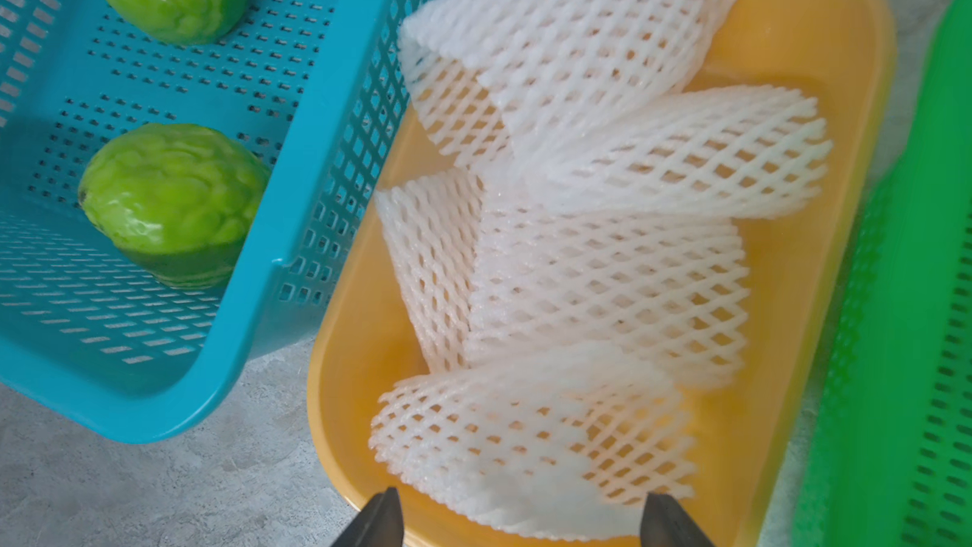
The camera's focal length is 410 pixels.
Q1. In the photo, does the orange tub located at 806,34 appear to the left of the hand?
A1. nope

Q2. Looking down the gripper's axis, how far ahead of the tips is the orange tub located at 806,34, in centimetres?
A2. 12.5

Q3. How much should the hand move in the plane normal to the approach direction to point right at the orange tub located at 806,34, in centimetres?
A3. 11.4 right, then 9.6 up

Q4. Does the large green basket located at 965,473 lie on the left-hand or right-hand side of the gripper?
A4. right

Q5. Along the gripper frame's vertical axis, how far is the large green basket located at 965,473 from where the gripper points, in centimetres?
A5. 5.2 down

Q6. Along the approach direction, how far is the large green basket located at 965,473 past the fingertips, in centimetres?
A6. 5.5

